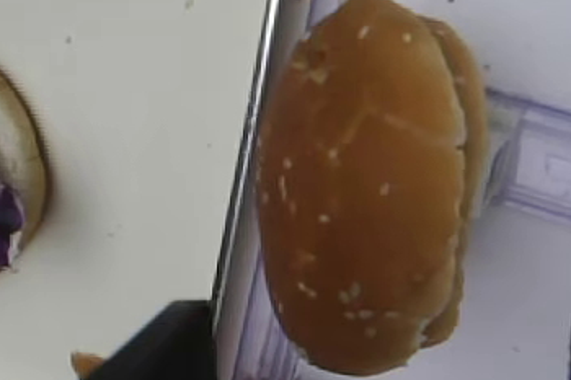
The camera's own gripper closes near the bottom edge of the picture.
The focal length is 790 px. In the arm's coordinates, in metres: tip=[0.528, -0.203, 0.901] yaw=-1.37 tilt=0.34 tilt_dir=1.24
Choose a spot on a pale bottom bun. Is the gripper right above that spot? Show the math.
Pale bottom bun: at (7, 145)
Spot straight below the gripper: (447, 278)
Gap right in the image ~ -0.168 m
Gap up in the image ~ 0.000 m
Image right, in the arm's axes = (cos(yaw), sin(yaw)) = (cos(-1.37), sin(-1.37)) = (0.199, -0.980)
Image up, in the arm's axes = (-sin(yaw), cos(yaw)) = (0.980, 0.199)
Move = gap right * image right + gap up * image up = -0.168 * (0.199, -0.980) + 0.000 * (0.980, 0.199) = (-0.033, 0.165) m
Goal = tip + move = (0.528, -0.203) + (-0.033, 0.165) = (0.495, -0.038) m
Distance to move = sqrt((-0.033)**2 + 0.165**2) = 0.168 m
Lined up (within 0.02 m)? 0.168 >= 0.02, so no
